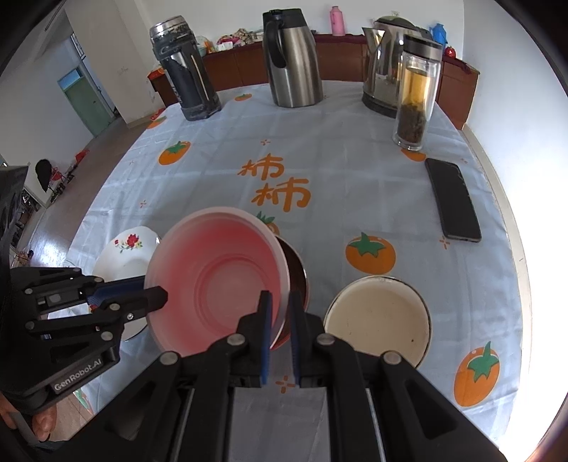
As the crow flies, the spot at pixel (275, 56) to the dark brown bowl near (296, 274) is 16.9 inches.
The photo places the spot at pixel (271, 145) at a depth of 15.2 inches.
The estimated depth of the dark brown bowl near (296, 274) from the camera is 7.6 inches.
